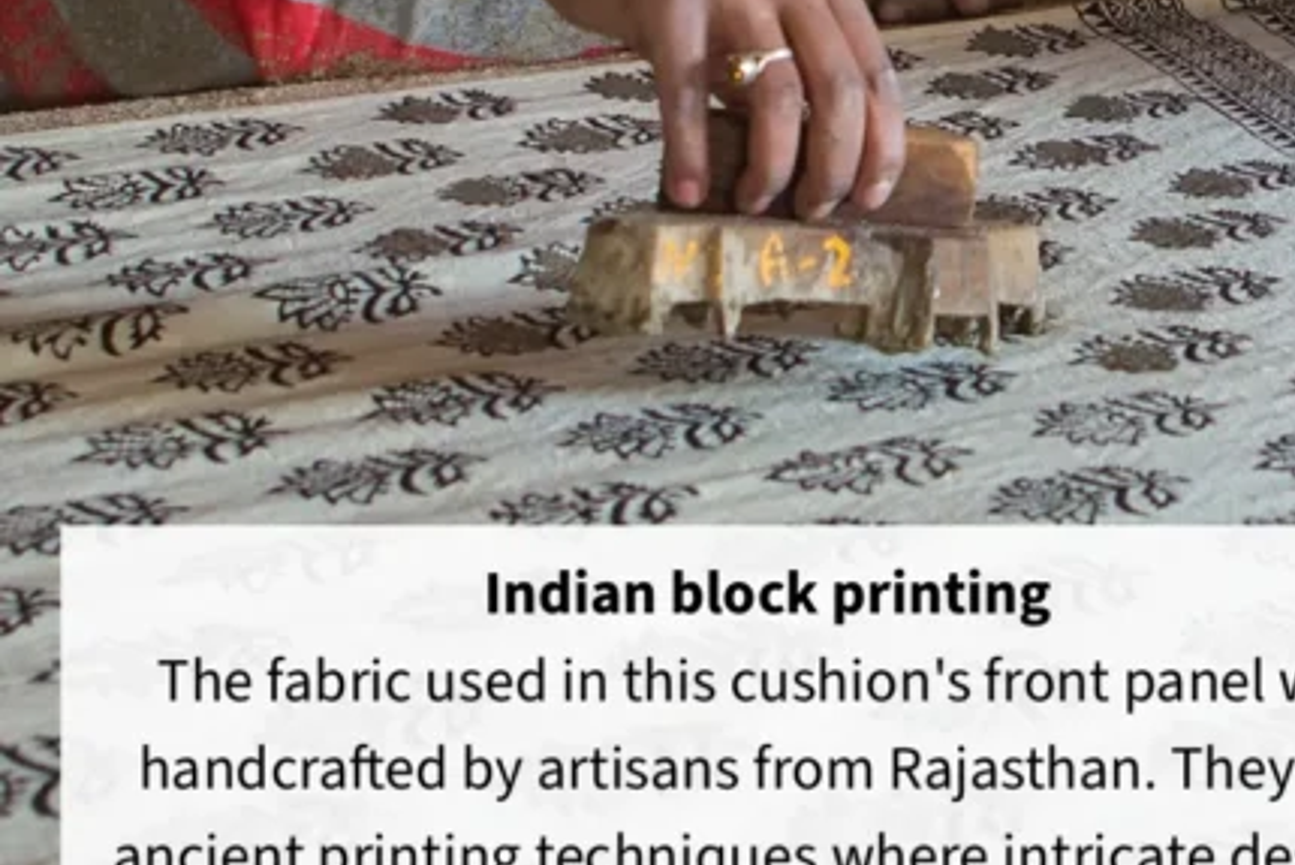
Between point (137, 776) and the wooden printing block at (811, 278), which is nearer the lens?
Answer: Point (137, 776)
Is it point (287, 58) or point (269, 357) that's farther from the camera?
Answer: Point (287, 58)
depth of point (233, 474)
Use metres.
Answer: Roughly 1.60 m
need distance the wooden printing block at (811, 278) to point (269, 357)
Use metres.
Answer: Roughly 0.26 m
